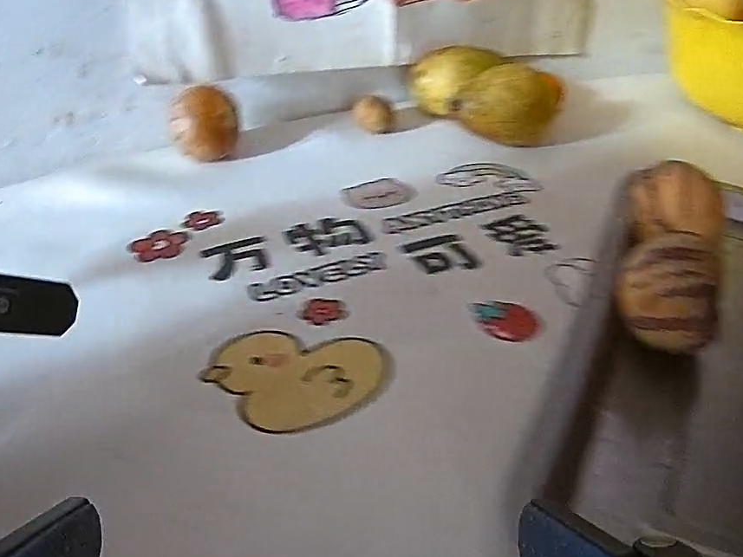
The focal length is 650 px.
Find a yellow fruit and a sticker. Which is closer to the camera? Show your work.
Yellow fruit: at (433, 80), depth ≈ 41.8 cm
Sticker: at (290, 390), depth ≈ 24.6 cm
Comparison: 24.6 < 41.8
Closer to the camera: sticker
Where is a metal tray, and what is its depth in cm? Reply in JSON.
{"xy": [737, 448], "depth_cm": 20.2}
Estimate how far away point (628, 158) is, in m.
0.385
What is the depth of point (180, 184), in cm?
38.7
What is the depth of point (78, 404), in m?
0.248
